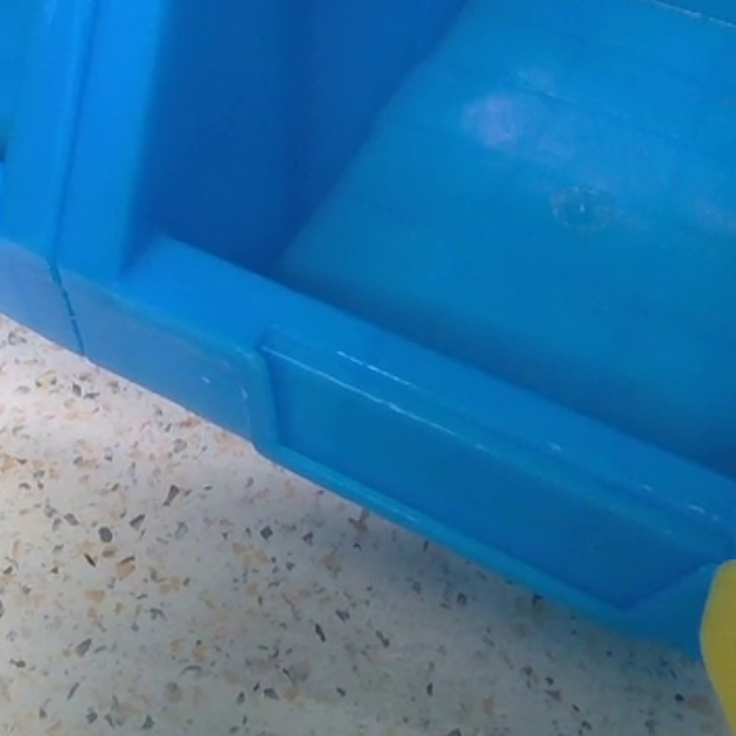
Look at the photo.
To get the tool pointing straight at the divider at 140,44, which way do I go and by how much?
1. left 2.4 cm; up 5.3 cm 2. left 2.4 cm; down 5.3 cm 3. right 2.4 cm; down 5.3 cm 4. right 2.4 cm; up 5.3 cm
1.
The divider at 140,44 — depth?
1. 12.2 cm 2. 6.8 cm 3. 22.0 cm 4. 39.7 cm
1.
